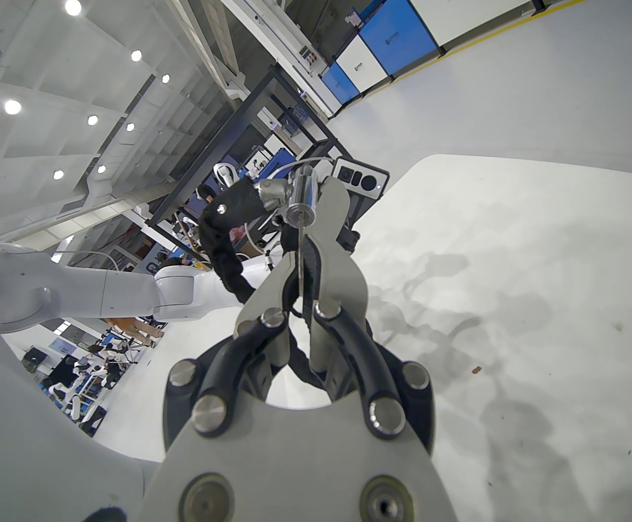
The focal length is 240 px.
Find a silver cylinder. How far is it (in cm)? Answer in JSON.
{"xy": [303, 198], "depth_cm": 14.0}
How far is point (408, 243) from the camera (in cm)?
47.0
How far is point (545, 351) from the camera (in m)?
0.219
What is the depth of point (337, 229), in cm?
19.7
